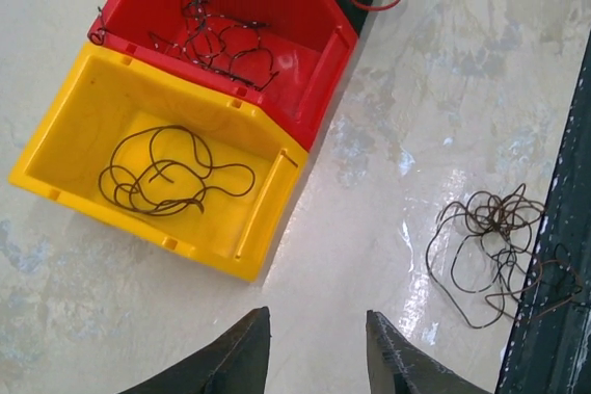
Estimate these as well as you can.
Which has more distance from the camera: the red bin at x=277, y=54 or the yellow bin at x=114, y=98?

red bin

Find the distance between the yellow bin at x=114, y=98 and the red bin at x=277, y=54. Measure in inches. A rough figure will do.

6

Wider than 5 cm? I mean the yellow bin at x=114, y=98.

yes

